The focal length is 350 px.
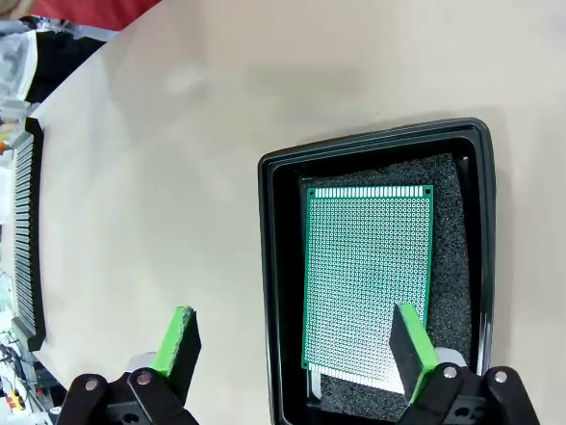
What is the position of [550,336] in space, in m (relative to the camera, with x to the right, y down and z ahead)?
(0.149, 0.069, 0.143)

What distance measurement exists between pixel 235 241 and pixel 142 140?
0.176 metres

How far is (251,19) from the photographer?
10.72 inches

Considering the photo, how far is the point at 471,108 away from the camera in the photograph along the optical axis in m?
0.175

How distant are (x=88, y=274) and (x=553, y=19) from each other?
56.7 cm

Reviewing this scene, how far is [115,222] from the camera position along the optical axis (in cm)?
38.4

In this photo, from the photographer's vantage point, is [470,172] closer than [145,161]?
Yes

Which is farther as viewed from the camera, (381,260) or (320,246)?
(320,246)

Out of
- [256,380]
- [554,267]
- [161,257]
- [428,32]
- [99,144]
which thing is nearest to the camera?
[554,267]

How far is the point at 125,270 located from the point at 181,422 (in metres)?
0.337

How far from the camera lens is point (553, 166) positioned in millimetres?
147

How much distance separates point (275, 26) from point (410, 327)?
24.7cm

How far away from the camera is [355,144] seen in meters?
0.181

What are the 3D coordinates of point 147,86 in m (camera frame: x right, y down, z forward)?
(-0.154, -0.144, 0.357)

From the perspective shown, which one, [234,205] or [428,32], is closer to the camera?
[428,32]

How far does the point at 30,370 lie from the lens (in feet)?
4.511

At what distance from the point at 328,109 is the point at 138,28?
0.324m

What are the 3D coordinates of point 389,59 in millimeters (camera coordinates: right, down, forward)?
(69, -100, 204)

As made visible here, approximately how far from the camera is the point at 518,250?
158mm

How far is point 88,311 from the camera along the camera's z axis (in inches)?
17.17

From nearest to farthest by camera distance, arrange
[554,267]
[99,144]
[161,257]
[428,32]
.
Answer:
1. [554,267]
2. [428,32]
3. [161,257]
4. [99,144]

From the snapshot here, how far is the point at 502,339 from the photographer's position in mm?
159

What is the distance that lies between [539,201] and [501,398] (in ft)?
0.412
